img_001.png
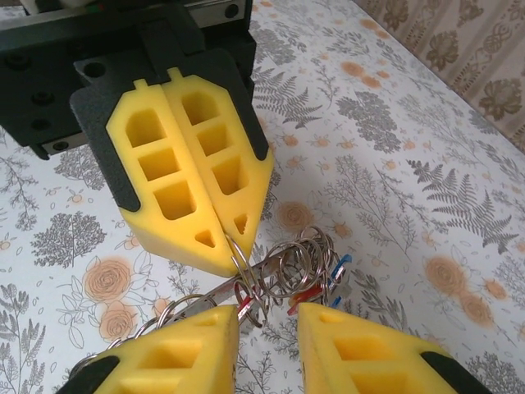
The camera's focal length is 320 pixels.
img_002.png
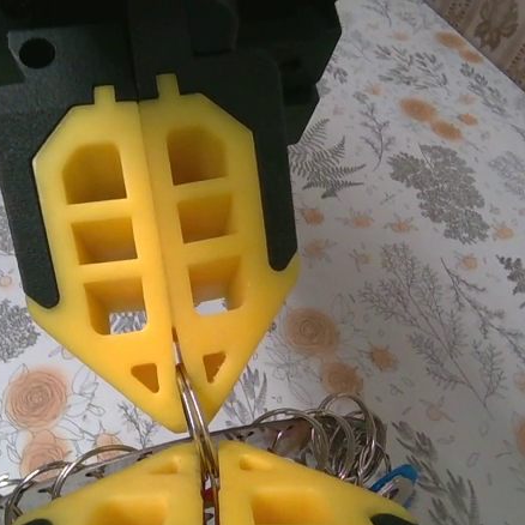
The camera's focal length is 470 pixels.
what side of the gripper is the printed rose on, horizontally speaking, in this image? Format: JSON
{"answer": "left"}
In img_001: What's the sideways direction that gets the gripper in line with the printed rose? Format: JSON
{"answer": "left"}
